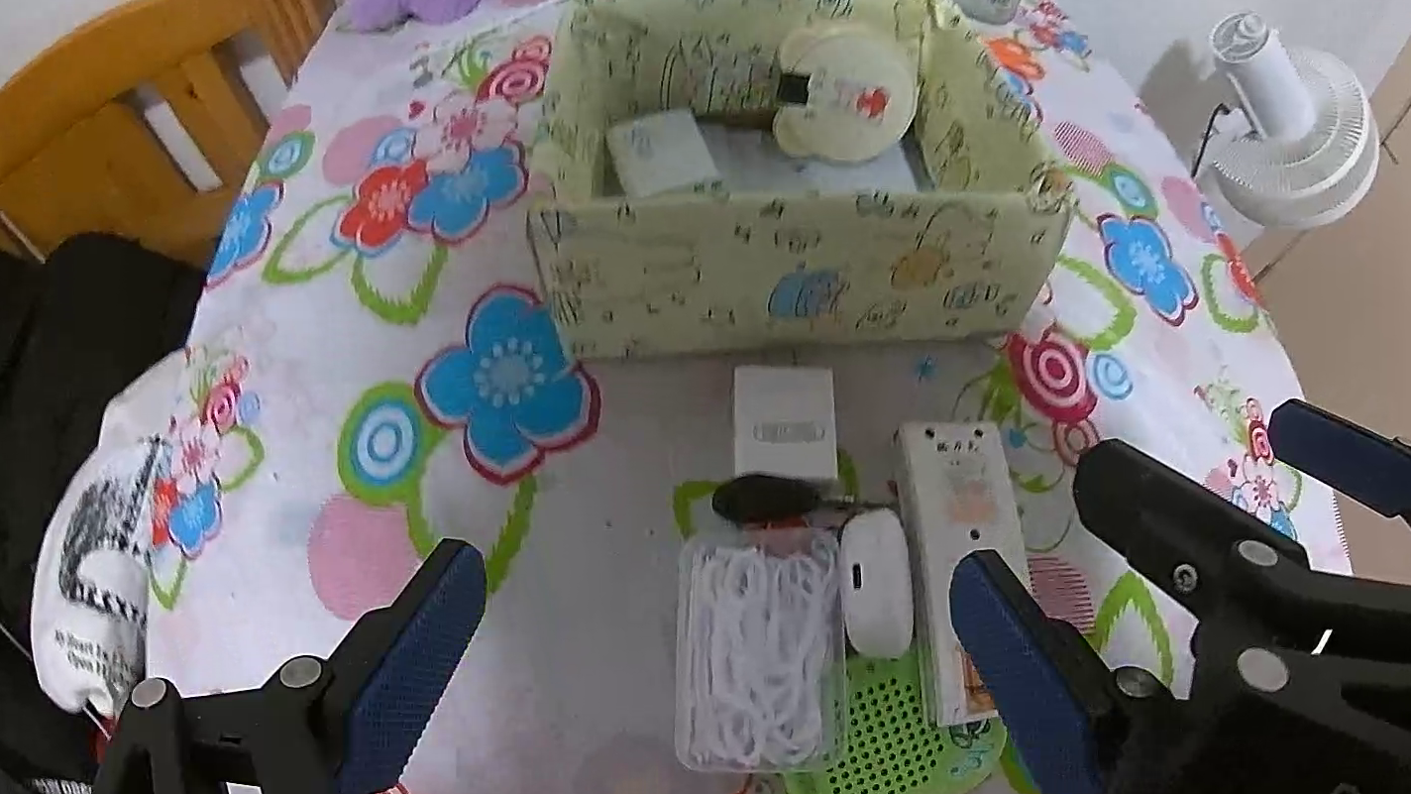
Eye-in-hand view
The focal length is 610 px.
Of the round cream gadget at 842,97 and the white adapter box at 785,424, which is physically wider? The round cream gadget
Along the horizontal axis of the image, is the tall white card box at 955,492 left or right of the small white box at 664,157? Right
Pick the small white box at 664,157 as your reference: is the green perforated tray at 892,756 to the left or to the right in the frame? Right
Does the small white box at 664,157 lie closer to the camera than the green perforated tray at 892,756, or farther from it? Farther
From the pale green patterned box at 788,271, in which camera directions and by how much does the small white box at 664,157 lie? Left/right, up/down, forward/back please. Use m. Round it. Left: 0.05 meters, up: 0.07 meters, forward: 0.07 meters
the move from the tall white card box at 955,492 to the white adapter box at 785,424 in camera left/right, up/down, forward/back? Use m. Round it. Left: 0.07 meters, up: 0.03 meters, forward: 0.01 meters
